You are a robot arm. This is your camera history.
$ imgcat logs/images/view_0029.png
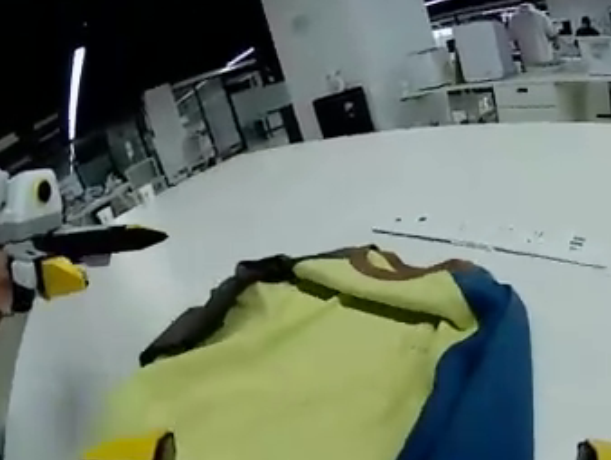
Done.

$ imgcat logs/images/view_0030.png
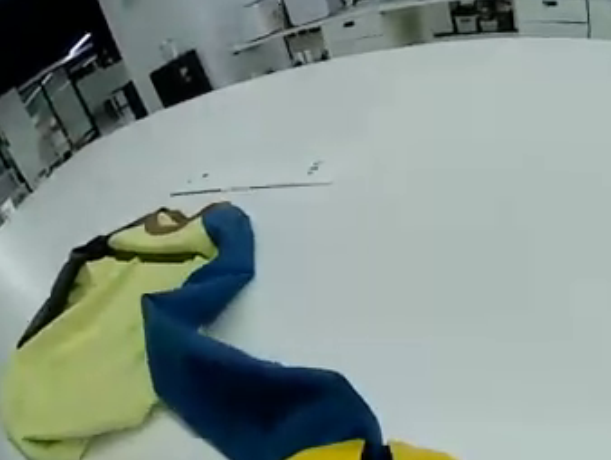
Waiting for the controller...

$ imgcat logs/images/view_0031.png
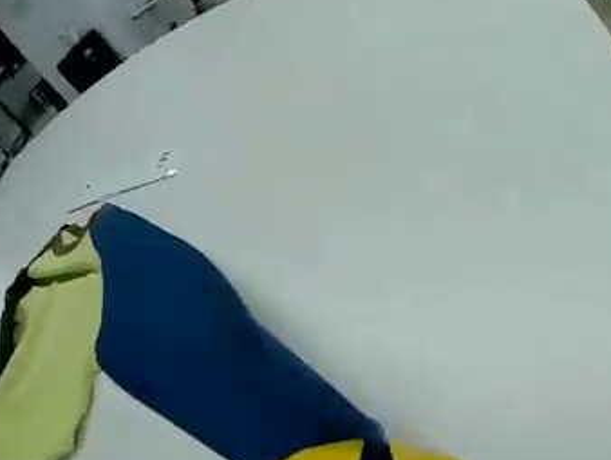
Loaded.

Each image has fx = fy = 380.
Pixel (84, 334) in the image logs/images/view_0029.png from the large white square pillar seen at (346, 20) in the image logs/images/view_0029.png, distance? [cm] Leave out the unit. 282.7
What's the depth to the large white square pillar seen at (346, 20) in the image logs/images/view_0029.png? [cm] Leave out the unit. 263.5
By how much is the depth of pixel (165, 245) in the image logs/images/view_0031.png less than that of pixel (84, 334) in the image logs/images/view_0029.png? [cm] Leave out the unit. 20.6
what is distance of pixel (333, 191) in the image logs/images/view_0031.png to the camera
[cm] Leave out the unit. 27.0
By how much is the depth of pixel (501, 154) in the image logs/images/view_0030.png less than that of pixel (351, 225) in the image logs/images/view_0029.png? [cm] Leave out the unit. 17.9
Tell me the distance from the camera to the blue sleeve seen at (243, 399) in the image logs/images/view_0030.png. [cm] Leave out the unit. 17.9
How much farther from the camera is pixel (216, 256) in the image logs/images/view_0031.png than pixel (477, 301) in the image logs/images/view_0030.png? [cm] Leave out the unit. 7.9
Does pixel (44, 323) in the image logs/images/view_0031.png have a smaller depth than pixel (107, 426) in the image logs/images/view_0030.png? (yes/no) no
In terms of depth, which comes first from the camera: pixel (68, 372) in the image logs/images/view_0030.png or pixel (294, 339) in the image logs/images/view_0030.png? pixel (294, 339) in the image logs/images/view_0030.png
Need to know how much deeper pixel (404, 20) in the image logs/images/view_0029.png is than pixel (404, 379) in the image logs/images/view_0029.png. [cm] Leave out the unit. 262.9
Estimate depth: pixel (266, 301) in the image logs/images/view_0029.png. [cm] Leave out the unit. 38.4
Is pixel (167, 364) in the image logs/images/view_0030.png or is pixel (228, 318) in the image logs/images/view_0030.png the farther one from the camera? pixel (228, 318) in the image logs/images/view_0030.png
